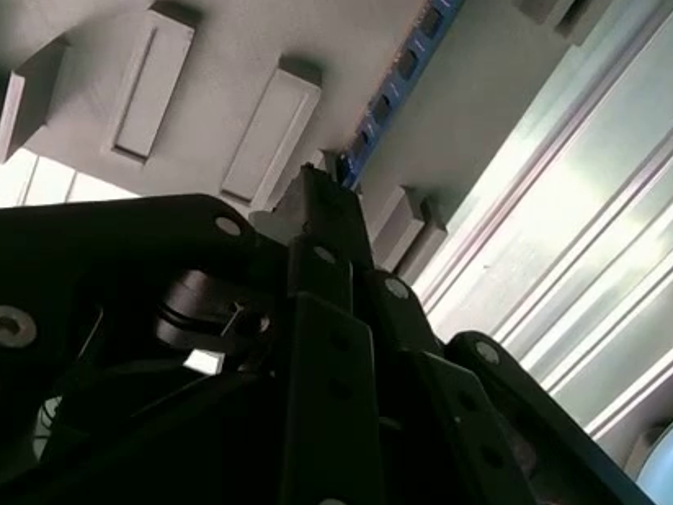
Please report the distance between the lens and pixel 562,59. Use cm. Around 24.1 centimeters.
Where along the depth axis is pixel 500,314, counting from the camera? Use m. Roughly 0.301 meters from the viewpoint.
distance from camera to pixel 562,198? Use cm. Estimated at 27.1 centimeters.
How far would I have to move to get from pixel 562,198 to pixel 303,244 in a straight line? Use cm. That's roughly 18.0 centimeters.
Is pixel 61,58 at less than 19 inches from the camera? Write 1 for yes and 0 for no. 1
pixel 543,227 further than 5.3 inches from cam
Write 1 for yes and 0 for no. 1
